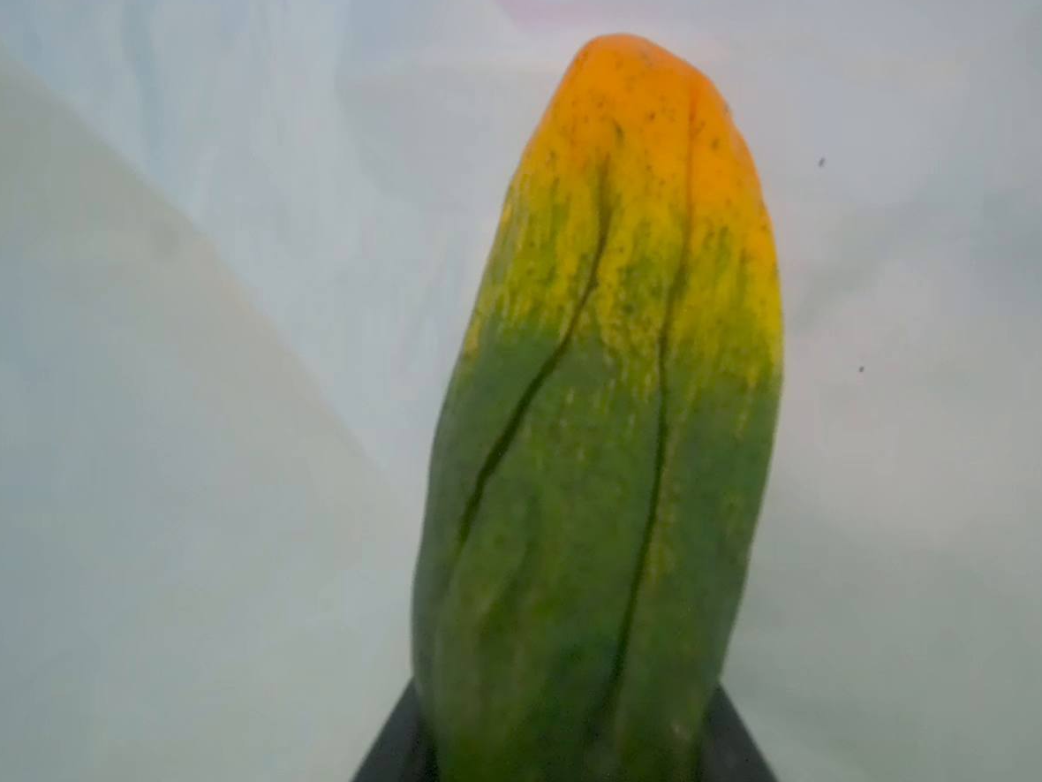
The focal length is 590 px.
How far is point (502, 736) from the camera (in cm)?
6.9
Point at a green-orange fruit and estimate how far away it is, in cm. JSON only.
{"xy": [612, 399], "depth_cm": 7.2}
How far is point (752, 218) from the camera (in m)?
0.081
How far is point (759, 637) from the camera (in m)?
0.166
